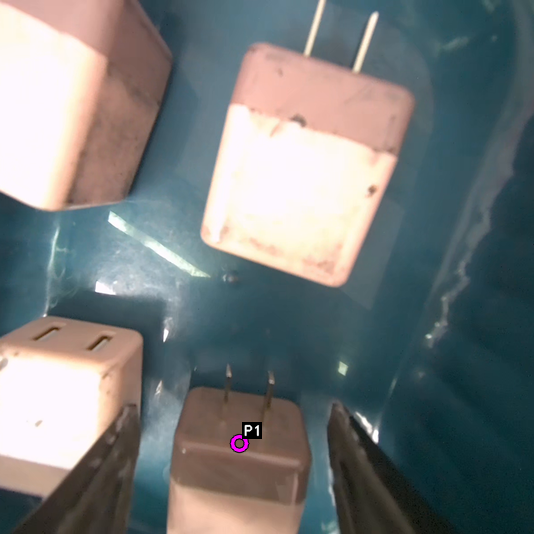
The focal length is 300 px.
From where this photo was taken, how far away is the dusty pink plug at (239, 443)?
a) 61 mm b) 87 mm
b) 87 mm
